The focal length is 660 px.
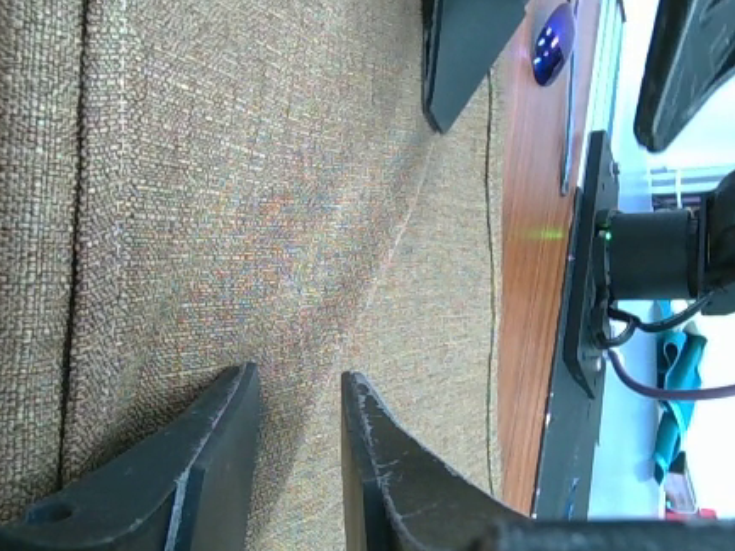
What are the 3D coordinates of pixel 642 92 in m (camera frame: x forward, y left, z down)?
(0.185, -0.075, -0.050)

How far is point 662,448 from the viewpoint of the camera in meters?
0.757

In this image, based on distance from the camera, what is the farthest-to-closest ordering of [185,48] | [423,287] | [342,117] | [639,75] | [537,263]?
[639,75], [537,263], [423,287], [342,117], [185,48]

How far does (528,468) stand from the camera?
0.364 metres

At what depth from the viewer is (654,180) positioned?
786 millimetres

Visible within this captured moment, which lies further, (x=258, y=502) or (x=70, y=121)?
(x=258, y=502)

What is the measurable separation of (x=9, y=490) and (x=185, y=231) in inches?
2.35

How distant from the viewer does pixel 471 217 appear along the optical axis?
0.951ft

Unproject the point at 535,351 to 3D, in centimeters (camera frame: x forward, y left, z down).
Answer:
(37.7, -9.4, 4.3)

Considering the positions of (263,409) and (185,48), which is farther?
(263,409)

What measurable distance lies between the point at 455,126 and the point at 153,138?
16.9 centimetres

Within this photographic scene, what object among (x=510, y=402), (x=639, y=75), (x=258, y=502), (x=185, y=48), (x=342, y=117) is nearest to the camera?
(x=185, y=48)

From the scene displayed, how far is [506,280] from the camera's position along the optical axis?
13.17 inches

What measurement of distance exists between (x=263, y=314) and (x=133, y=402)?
4.4 centimetres

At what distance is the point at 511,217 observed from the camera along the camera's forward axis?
0.342 metres

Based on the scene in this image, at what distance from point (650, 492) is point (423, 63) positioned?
66.5 centimetres

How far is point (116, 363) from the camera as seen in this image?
11.8 centimetres

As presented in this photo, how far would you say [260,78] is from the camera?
0.521ft

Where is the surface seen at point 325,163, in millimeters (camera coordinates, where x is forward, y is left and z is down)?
(183, 12, -31)

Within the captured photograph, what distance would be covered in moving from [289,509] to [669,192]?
2.342 ft

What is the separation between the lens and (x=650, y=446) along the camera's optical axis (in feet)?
2.444

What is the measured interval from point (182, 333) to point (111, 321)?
21mm

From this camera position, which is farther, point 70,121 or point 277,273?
point 277,273
